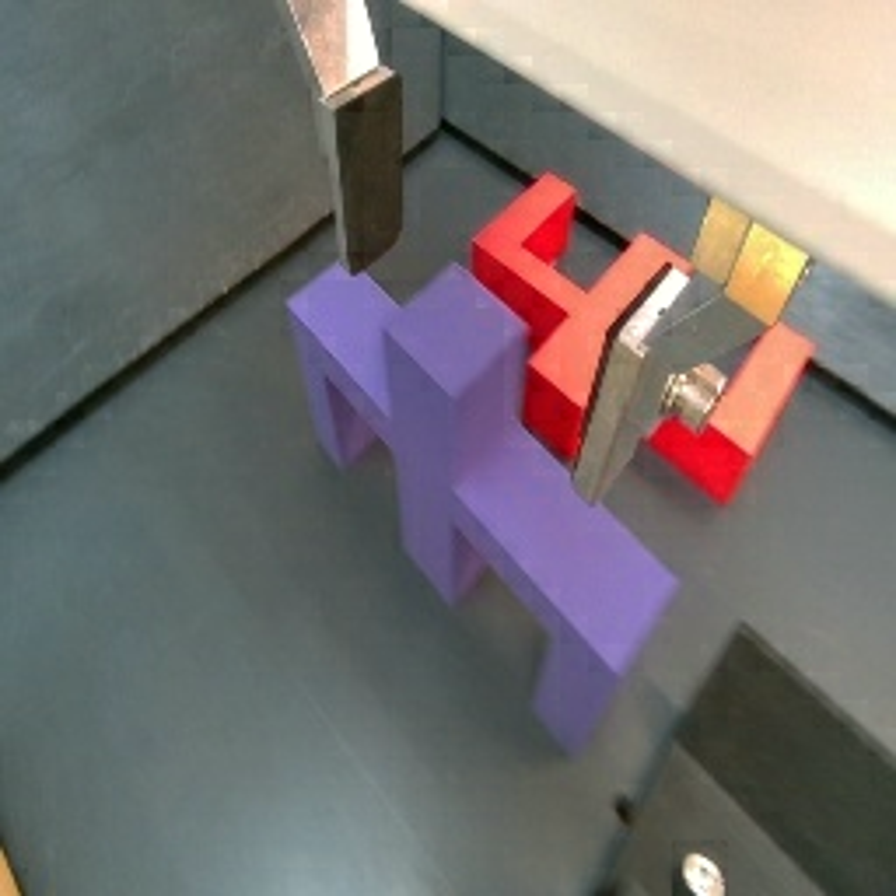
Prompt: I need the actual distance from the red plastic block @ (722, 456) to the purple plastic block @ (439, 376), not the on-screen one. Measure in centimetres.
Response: about 15.1 cm

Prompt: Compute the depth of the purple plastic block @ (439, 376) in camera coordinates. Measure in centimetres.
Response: about 15.0 cm

